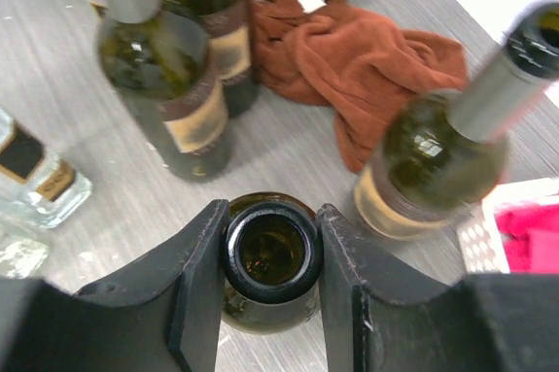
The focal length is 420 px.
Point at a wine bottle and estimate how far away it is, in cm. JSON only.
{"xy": [154, 39], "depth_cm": 24.7}
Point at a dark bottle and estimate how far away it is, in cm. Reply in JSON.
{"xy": [273, 245], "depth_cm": 12.5}
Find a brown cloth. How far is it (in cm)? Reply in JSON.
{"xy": [345, 62], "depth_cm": 42.9}
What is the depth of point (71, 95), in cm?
46.7
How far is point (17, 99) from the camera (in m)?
0.46
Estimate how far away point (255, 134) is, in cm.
45.1
